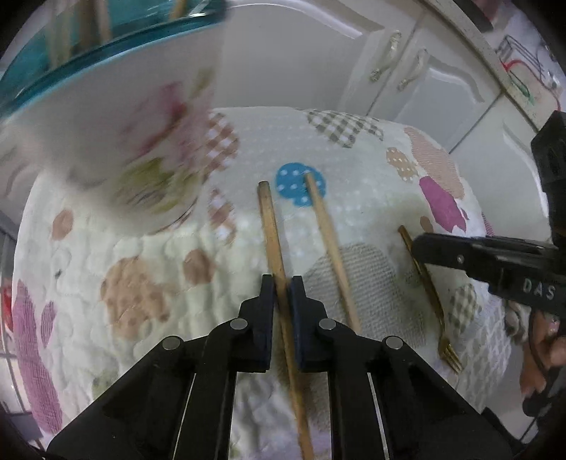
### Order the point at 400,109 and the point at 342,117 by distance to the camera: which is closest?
the point at 342,117

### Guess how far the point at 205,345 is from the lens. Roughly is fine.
7 centimetres

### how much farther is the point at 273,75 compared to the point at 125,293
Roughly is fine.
15 centimetres

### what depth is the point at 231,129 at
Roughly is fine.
17 centimetres

